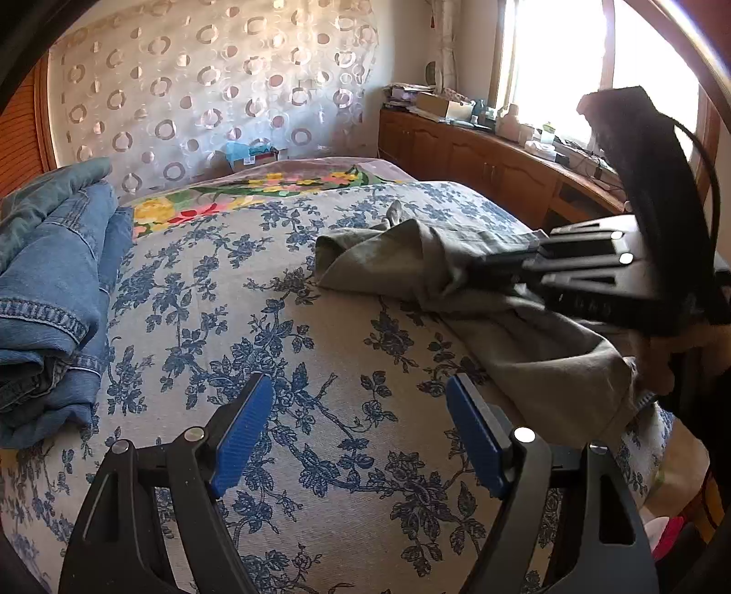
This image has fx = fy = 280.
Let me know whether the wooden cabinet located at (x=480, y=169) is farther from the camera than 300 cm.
No.

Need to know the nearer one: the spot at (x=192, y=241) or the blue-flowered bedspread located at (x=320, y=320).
The blue-flowered bedspread located at (x=320, y=320).

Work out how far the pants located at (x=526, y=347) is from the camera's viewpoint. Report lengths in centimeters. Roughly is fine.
Around 16 cm.

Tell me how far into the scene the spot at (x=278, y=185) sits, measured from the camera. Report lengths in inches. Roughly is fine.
Around 40 in.

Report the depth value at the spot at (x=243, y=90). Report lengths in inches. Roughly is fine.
Around 50 in.

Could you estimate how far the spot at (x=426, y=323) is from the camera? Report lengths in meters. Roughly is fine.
Around 0.19 m.

